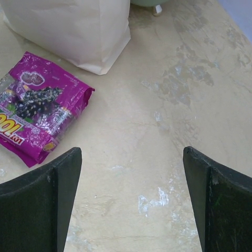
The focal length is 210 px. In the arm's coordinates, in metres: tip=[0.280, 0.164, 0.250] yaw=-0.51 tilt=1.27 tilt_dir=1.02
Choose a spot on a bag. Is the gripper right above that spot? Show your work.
Bag: at (27, 112)
Spot straight below the gripper: (113, 185)
Gap right in the image ~ -0.148 m
Gap up in the image ~ 0.107 m
Image right, in the arm's axes = (cos(yaw), sin(yaw)) = (cos(-0.51), sin(-0.51)) = (0.873, -0.488)
Image up, in the arm's axes = (-sin(yaw), cos(yaw)) = (0.488, 0.873)
Move = gap right * image right + gap up * image up = -0.148 * (0.873, -0.488) + 0.107 * (0.488, 0.873) = (-0.077, 0.166) m
New position = tip + move = (0.280, 0.164) + (-0.077, 0.166) = (0.203, 0.330) m
Distance to move = sqrt((-0.077)**2 + 0.166**2) = 0.183 m
Lined up (within 0.02 m)? 0.183 >= 0.02, so no
